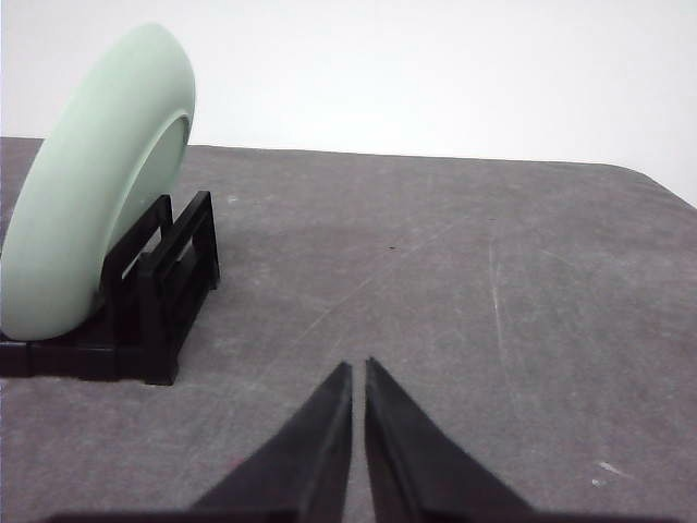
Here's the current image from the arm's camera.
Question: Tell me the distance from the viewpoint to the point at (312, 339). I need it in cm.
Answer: Approx. 34 cm.

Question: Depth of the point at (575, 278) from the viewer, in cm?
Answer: Approx. 43 cm.

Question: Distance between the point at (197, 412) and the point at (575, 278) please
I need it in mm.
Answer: Approx. 329 mm.

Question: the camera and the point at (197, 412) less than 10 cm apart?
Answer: No.

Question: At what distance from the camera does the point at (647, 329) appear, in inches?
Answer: Approx. 15 in.

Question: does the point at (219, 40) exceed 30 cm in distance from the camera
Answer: Yes.

